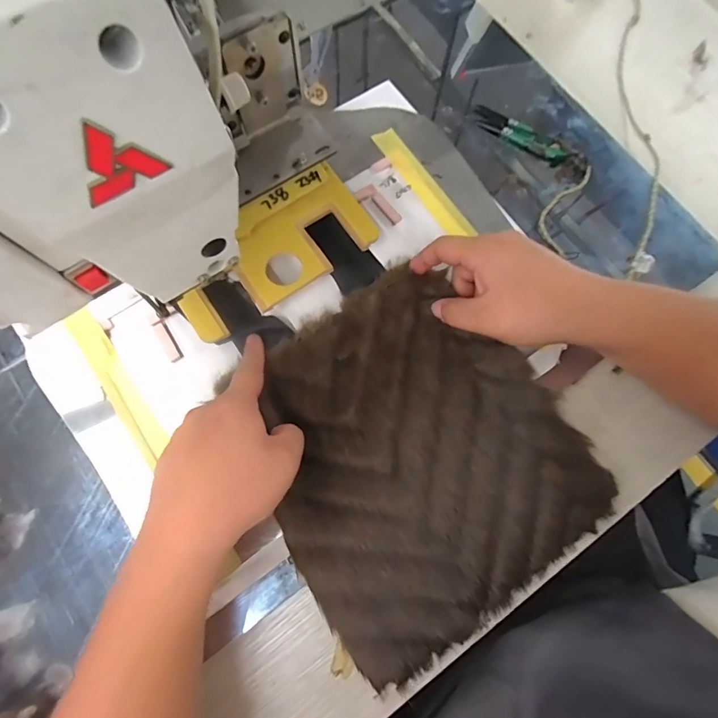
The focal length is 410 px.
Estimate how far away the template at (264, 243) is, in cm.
36.8
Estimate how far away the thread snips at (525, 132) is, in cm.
42.9
